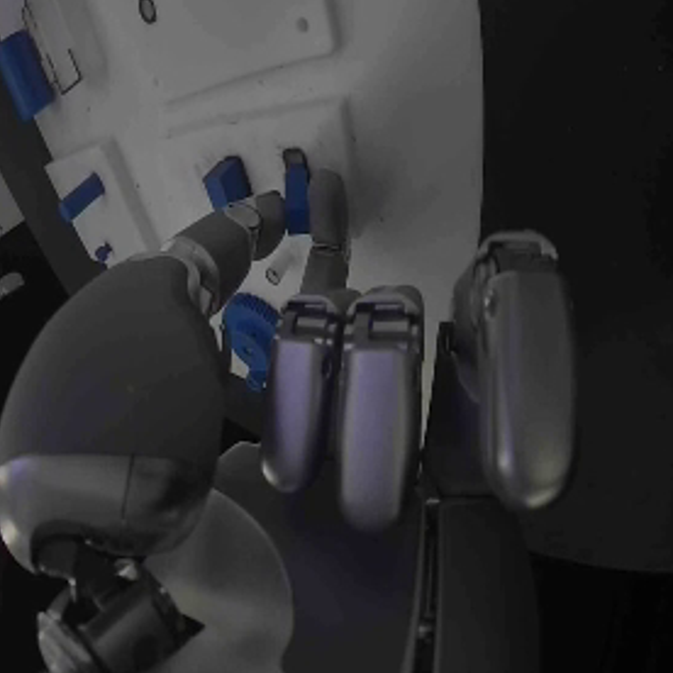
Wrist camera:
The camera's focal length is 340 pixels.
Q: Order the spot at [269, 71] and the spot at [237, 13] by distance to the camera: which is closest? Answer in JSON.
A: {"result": "spot at [237, 13]"}
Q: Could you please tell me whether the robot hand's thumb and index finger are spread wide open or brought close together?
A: They are brought close together, nearly closed in a pinch around a blue piece.
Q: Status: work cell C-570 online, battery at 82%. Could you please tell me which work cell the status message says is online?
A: Work cell C-570
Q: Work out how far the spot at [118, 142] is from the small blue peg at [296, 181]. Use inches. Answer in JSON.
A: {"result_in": 6.4}
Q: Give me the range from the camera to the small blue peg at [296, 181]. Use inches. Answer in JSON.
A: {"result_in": 5.1}
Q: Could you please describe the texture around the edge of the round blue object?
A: Ridged with gear-like teeth
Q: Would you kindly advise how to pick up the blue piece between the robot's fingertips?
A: Pinch its sides gently and lift
